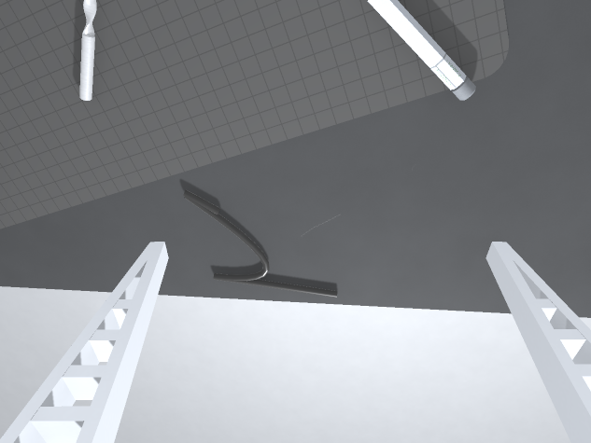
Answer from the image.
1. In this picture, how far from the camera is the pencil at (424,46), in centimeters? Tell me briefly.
Depth: 23.1 cm.
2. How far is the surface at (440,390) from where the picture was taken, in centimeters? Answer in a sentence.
It's 158.4 cm away.
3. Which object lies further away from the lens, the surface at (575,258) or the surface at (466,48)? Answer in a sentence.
I'd go with the surface at (575,258).
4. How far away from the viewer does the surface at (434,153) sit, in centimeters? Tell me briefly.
Looks like 26.9 cm.
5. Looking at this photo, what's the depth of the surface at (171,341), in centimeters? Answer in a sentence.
That's 164.9 cm.
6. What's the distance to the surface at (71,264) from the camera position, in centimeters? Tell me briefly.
35.3 cm or so.
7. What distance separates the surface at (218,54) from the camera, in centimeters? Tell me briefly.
25.7 cm.
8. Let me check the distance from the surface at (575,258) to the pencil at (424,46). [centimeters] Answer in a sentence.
The distance is about 17.5 cm.
